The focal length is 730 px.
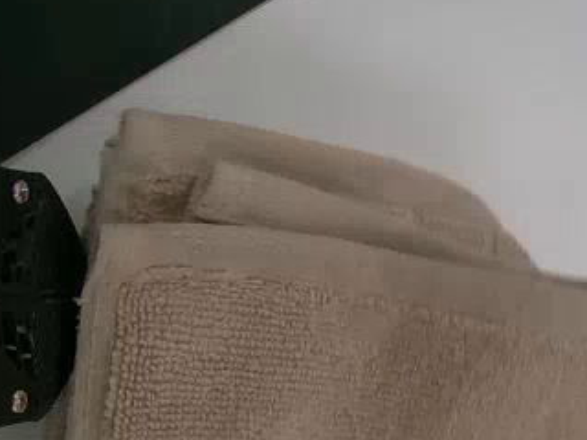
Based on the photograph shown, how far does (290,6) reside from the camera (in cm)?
25.5

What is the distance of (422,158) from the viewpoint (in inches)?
10.83

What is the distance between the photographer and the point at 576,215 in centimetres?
31.3

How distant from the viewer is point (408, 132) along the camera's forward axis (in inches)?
10.74

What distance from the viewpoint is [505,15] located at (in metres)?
0.303

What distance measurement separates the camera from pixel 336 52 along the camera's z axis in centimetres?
26.1

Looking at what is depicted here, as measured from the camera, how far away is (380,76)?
269 millimetres

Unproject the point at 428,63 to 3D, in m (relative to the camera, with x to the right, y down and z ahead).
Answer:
(0.052, -0.060, 0.281)

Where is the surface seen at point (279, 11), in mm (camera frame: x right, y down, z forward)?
(-4, -70, 253)

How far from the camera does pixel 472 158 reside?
28.7 centimetres

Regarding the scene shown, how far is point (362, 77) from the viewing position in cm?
26.5

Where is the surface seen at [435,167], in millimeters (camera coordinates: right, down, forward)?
(54, -20, 277)
